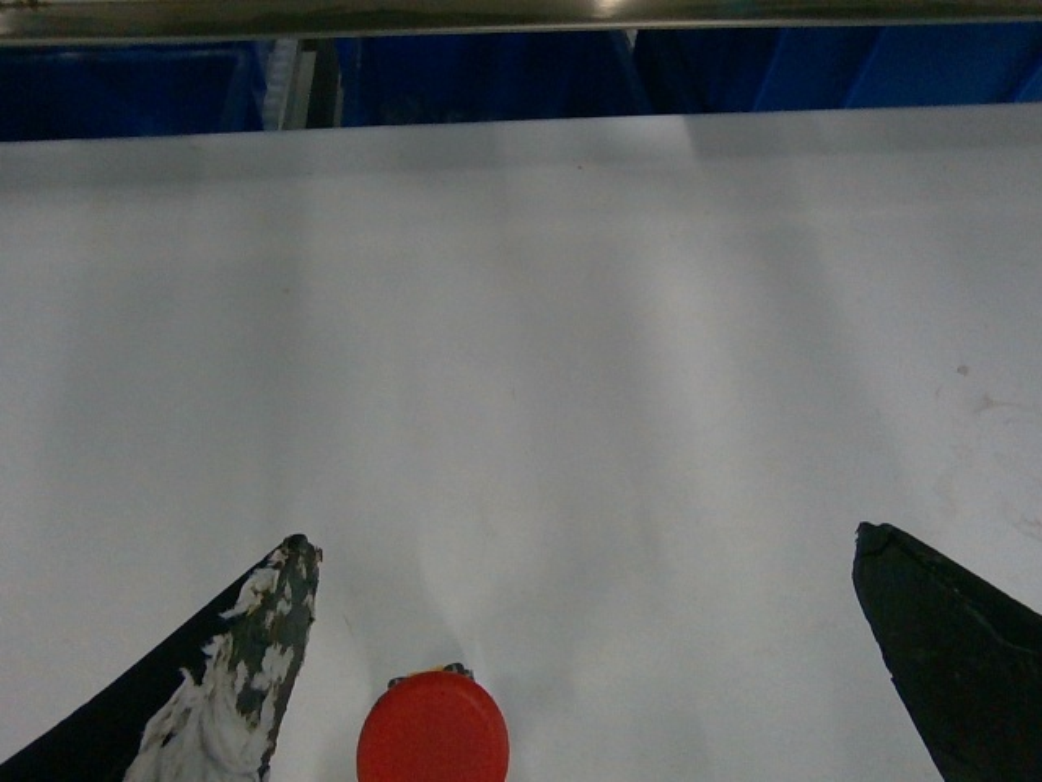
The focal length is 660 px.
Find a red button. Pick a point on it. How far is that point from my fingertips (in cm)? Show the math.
Where the fingertips would meet: pixel (592, 558), depth ≈ 10.0 cm
Red button: pixel (432, 733), depth ≈ 15.5 cm
Forward = object depth - fingertip depth = 15.5 - 10.0 = 5.5 cm
Right of the fingertips ≈ -3.3 cm
Down from the fingertips ≈ 5.4 cm
Total distance = sqrt(forward^2 + right^2 + down^2) = sqrt(5.5^2 + (-3.3)^2 + 5.4^2) = 8.4 cm
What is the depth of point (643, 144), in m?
0.349
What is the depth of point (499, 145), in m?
0.342
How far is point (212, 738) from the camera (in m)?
0.072
